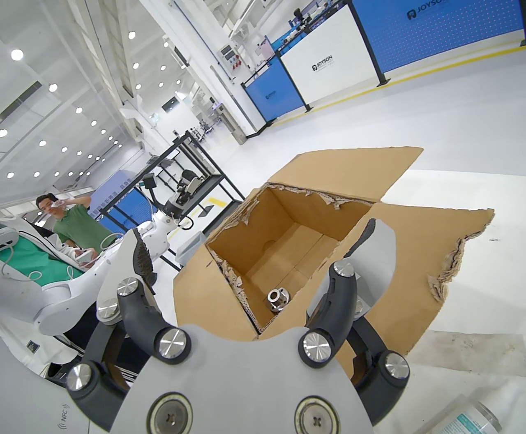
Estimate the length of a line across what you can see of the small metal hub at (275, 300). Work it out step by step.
Real size ~ 5.2 cm
Edges: (269, 307), (286, 290)
Apparent size = sqrt((286 - 269)**2 + (307 - 290)**2) = 24 px
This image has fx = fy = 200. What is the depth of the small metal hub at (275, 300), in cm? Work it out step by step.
Depth = focal length * real size / apparent size = 200 * 5.2 / 24 = 43.3 cm
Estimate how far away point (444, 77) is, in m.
1.587
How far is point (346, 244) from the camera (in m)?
0.239
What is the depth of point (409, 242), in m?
0.199
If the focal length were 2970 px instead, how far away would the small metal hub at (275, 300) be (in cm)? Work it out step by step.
Depth = focal length * real size / apparent size = 2970 * 5.2 / 24 = 643.5 cm
